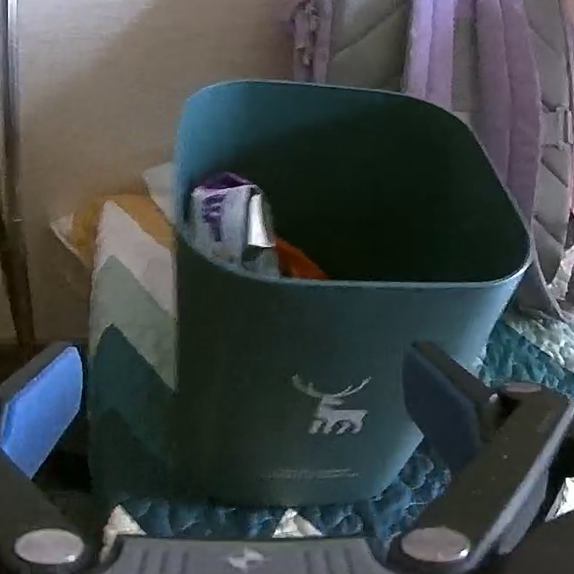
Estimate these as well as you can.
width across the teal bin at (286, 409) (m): 0.20
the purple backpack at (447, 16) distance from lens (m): 0.64
